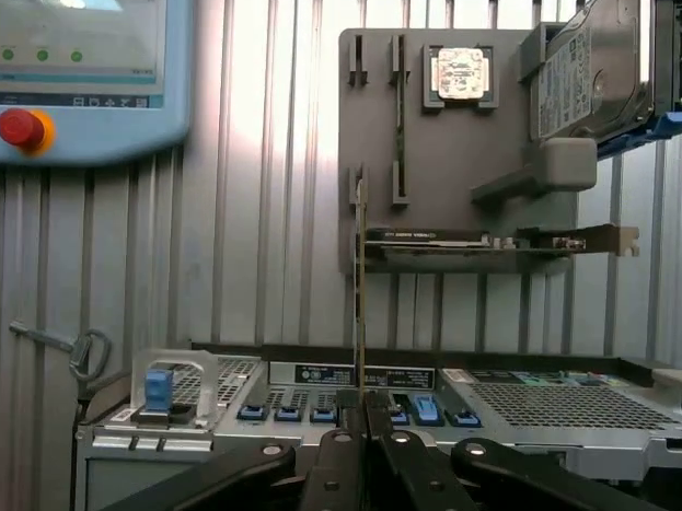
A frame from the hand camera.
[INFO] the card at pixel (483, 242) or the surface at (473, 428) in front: the surface at (473, 428)
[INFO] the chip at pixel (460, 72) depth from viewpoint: 367mm
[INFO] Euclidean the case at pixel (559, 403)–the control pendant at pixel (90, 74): 437mm
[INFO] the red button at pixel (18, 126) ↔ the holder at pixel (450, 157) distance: 347mm
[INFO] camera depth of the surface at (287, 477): 94mm
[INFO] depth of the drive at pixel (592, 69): 283mm
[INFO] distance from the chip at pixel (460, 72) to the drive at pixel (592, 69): 111mm
